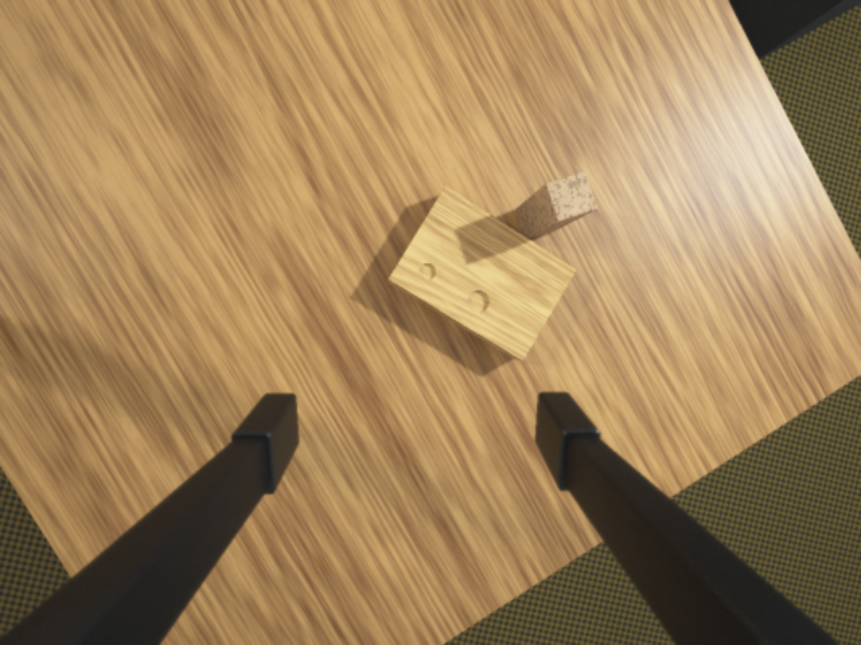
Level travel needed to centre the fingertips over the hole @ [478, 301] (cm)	8.8 cm
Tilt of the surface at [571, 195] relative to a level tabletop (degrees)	0°
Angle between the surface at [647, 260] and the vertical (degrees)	90°
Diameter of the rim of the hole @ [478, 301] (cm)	2.0 cm
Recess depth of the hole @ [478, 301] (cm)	0.4 cm
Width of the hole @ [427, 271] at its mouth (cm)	1.5 cm
